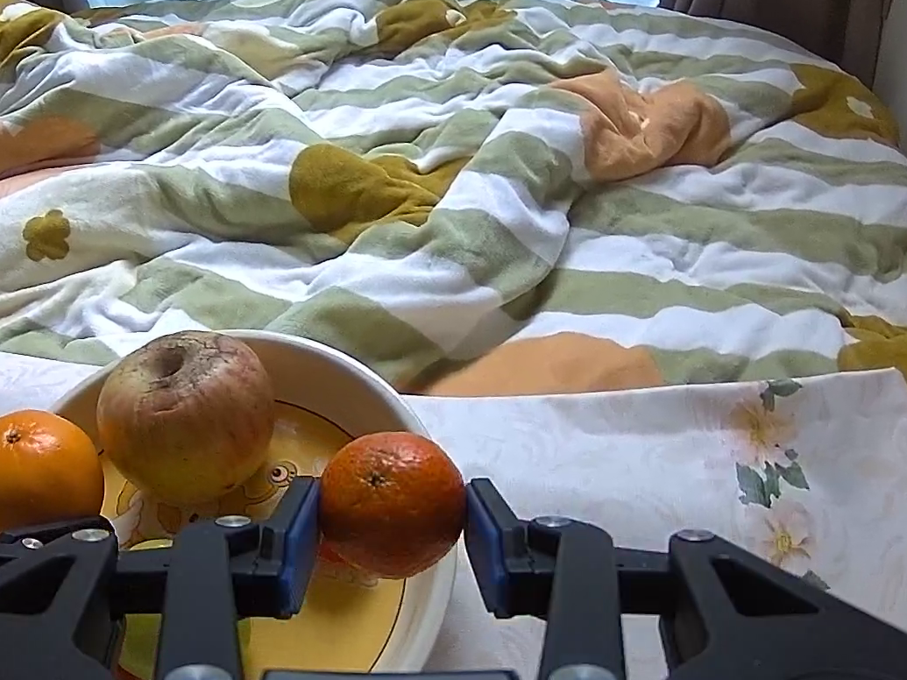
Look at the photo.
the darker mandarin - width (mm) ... 29
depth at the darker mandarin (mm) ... 121
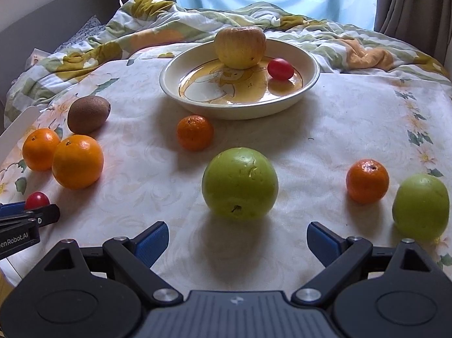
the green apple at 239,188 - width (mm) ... 52
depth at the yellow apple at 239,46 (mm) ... 283
